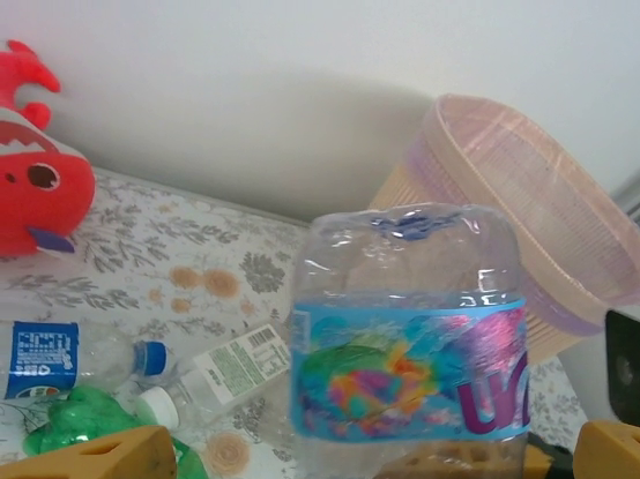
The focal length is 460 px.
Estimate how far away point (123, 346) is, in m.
0.376
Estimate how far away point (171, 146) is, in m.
0.570
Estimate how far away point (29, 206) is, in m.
0.373
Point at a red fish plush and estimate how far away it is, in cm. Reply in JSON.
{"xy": [47, 179], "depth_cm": 38.5}
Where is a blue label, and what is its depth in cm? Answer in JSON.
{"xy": [44, 346], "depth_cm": 33.5}
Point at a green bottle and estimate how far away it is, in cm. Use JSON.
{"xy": [90, 414], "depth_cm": 33.1}
